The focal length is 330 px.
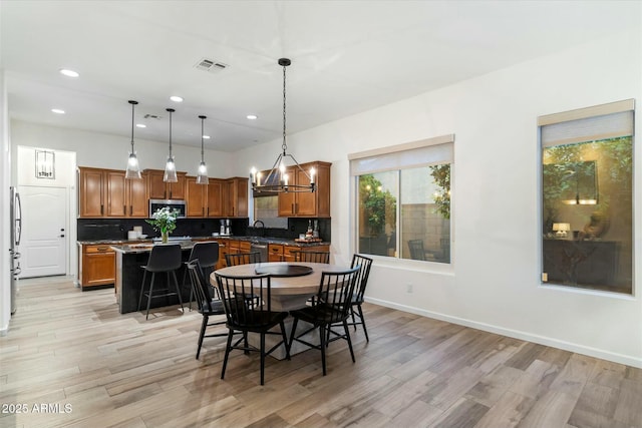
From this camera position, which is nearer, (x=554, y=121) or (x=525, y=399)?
(x=525, y=399)

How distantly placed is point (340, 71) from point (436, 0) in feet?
4.61

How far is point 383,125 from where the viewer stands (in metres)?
4.94

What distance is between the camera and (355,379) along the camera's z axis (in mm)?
2730

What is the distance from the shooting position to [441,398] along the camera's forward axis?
246 centimetres

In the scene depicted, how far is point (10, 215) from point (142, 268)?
1607 millimetres

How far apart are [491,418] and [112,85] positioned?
16.8 ft

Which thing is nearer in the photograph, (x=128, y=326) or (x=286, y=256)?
(x=128, y=326)

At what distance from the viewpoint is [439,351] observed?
130 inches

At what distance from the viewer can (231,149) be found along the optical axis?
322 inches

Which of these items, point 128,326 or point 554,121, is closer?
point 554,121

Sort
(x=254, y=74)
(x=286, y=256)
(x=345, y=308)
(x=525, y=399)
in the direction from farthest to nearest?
(x=286, y=256) → (x=254, y=74) → (x=345, y=308) → (x=525, y=399)

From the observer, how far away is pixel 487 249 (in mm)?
3846

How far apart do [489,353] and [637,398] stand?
1.05 meters

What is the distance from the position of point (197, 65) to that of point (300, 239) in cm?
314

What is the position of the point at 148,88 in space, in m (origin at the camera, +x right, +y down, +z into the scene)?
(-2.19, -1.60, 4.25)

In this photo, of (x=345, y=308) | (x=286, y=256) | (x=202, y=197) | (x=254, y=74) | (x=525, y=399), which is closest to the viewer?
(x=525, y=399)

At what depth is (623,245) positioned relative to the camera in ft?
10.3

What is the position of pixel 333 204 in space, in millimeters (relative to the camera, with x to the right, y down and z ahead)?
(215, -154, 5707)

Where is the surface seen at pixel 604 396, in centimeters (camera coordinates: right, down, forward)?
(211, 136, 248)

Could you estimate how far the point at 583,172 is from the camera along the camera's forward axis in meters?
3.37

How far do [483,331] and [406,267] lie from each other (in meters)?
1.28

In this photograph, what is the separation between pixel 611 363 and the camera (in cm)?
301
